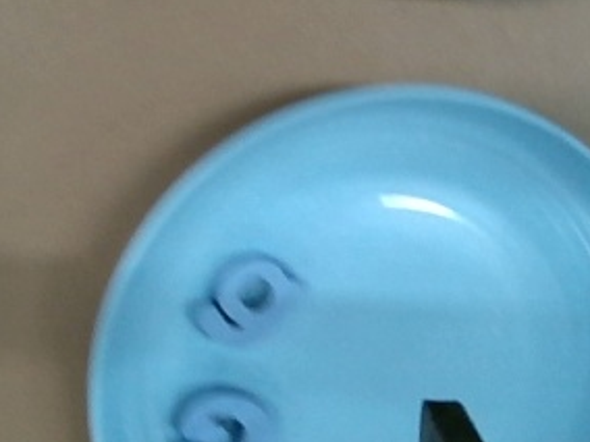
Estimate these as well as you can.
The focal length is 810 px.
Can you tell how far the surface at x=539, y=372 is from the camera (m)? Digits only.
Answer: 0.299
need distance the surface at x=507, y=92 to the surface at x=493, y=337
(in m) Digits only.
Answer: 0.086
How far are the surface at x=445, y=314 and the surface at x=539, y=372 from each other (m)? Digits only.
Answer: 0.041
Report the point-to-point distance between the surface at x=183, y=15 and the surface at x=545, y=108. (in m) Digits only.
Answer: 0.129
